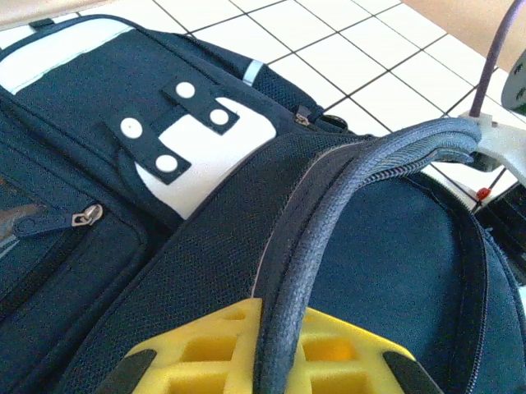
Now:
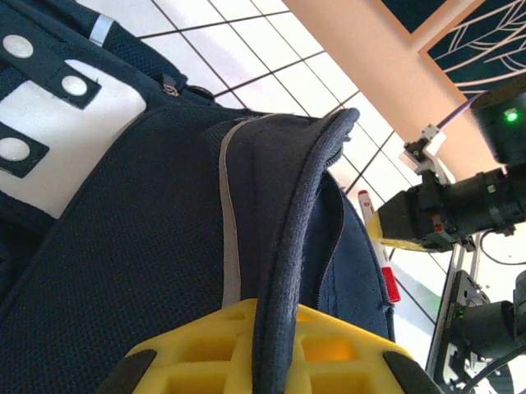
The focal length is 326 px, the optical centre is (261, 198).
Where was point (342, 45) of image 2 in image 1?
[471, 23]
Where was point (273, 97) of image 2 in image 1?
[392, 95]
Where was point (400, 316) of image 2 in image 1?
out of view
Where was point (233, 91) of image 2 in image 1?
[350, 96]
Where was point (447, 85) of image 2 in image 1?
out of view
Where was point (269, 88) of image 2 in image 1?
[388, 86]
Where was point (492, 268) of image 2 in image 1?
out of view
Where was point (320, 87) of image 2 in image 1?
[446, 75]
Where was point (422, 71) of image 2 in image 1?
out of view
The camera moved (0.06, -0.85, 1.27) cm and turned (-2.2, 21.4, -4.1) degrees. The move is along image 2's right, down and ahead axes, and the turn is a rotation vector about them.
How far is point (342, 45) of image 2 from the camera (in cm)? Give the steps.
Same point in image 1: (471, 23)
Lens distortion: small
With the camera's turn undone = (471, 23) rotated by (2.2, -21.4, 4.1) degrees = (339, 44)
Disparity in x = 339 - 342 = -3 px, too small to triangulate
Estimated depth: about 64.0 cm
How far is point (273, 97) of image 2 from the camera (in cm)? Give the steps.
Same point in image 1: (392, 95)
Lens distortion: small
With the camera's turn undone = (392, 95) rotated by (2.2, -21.4, 4.1) degrees = (271, 94)
Disparity in y = 94 - 97 = -3 px, too small to triangulate
Estimated depth: about 45.4 cm
